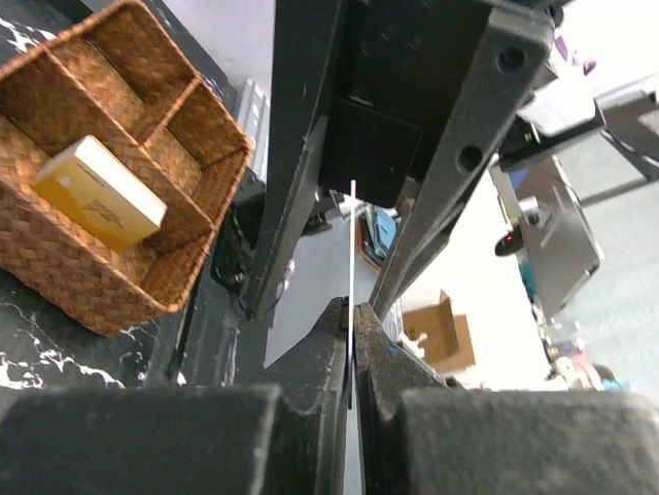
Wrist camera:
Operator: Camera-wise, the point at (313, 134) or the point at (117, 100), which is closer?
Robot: The point at (313, 134)
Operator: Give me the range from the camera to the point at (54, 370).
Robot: 0.337 metres
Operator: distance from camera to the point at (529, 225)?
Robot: 0.958 metres
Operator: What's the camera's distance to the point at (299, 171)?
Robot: 0.157 metres
